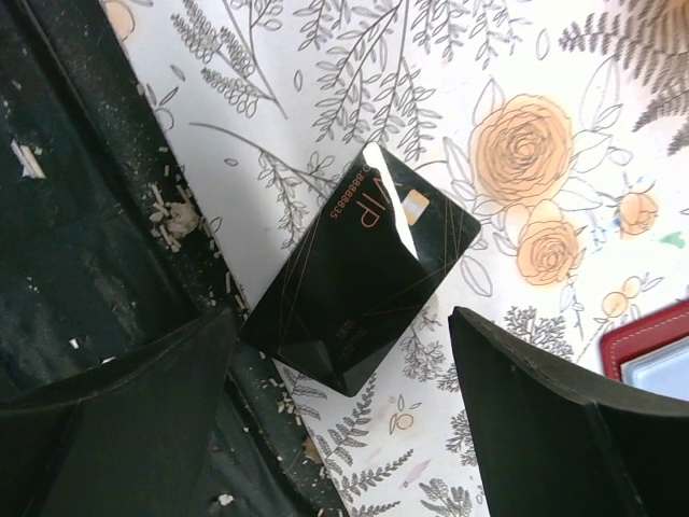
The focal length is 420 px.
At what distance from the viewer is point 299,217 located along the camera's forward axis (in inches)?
5.76

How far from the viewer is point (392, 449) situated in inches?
7.12

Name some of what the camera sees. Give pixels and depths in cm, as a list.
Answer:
- dark rail (86, 215): 14.0 cm

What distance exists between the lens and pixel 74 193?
5.40 inches

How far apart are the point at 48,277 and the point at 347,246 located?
0.337ft

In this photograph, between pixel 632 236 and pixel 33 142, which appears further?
pixel 632 236

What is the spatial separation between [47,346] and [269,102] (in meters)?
0.115

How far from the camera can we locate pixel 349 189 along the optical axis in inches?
5.75

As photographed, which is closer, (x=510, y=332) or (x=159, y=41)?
(x=159, y=41)

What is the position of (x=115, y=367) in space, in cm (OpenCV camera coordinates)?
(-5.0, 2.3, 9.1)

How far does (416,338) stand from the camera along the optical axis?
0.167 metres

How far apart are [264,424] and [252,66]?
14.3cm

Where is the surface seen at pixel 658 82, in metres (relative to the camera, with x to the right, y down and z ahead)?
(0.115, -0.066, 0.153)

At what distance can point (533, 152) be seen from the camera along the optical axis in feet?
0.502

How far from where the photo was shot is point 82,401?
0.218 feet

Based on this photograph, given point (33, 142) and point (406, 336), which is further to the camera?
point (406, 336)

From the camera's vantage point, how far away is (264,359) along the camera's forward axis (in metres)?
0.177

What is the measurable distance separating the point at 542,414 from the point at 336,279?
87 millimetres
